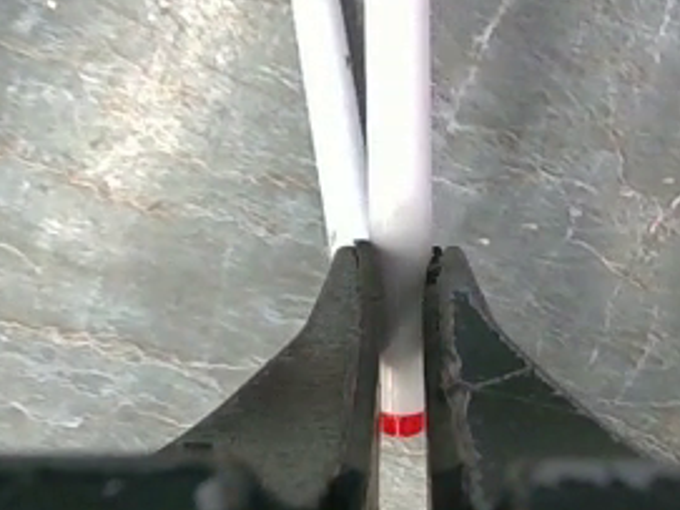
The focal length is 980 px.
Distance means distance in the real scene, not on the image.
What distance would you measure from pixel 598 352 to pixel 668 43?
0.061m

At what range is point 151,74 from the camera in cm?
19.5

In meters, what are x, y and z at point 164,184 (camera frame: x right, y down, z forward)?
(-0.035, -0.014, 0.199)

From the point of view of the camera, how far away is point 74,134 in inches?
7.88

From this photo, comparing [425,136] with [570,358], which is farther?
[570,358]

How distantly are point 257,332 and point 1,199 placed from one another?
0.059 meters

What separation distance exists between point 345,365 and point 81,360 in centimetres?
12.4

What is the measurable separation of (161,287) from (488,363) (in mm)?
116

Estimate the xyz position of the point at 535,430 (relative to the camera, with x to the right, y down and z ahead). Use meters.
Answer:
(0.016, 0.015, 0.082)

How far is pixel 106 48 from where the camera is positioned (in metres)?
0.195

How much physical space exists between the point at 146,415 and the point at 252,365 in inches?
1.00

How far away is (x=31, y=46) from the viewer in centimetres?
19.8

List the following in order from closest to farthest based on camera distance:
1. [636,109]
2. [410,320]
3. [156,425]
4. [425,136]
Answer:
[410,320]
[425,136]
[636,109]
[156,425]

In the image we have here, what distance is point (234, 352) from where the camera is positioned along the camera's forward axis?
0.671 ft

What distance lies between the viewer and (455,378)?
0.095 metres

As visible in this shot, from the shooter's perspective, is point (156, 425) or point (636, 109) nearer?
point (636, 109)

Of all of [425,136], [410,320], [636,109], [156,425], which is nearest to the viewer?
[410,320]

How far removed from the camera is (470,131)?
18.7 centimetres

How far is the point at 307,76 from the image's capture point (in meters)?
0.182

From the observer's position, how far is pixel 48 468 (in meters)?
0.036

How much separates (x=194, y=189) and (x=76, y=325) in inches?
1.53

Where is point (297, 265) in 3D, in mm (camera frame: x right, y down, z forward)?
(-8, 2, 198)

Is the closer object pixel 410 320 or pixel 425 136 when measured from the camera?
pixel 410 320
